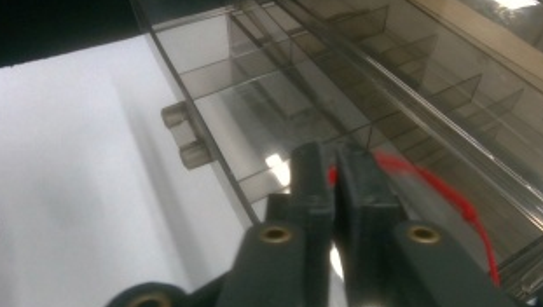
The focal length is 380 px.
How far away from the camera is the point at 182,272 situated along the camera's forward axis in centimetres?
21.3

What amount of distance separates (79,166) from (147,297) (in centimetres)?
23.2

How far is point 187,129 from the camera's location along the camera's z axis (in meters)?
0.160

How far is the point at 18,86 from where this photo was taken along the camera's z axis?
1.039 ft

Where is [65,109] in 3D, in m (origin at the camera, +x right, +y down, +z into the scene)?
(-0.157, -0.034, 0.299)

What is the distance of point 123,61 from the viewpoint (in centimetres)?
33.6

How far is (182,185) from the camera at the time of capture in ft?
0.823

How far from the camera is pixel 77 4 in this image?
2.351ft

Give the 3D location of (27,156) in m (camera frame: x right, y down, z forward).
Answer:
(-0.167, 0.002, 0.270)

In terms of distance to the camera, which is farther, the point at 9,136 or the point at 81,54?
the point at 81,54

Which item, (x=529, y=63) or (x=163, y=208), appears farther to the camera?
(x=163, y=208)

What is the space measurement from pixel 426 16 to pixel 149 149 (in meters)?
0.207

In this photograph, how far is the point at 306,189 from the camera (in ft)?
0.272

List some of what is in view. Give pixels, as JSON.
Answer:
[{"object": "thin red thread", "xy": [468, 210]}]

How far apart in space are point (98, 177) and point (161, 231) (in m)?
0.063

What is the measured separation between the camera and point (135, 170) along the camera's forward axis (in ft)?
0.854

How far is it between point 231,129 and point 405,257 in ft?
0.749
